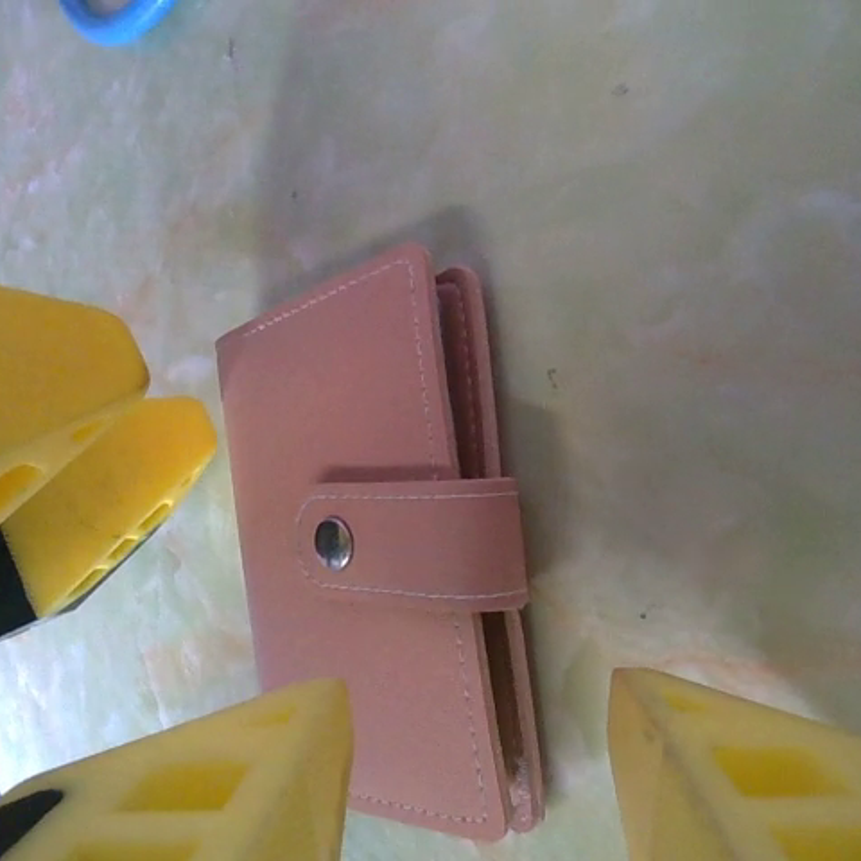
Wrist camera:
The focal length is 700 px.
- Which direction, right or left, would a robot push the card holder at column 379, row 512 to get it to the blue stethoscope? Answer in JSON.
- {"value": "left"}
- The card holder at column 379, row 512 won't move. To reach it, does the blue stethoscope go up or down in the image? Answer in JSON.
- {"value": "down"}
- In this wrist-camera image, is the blue stethoscope farther from the camera than the card holder at column 379, row 512 or closer to it? Answer in JSON.
- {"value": "farther"}
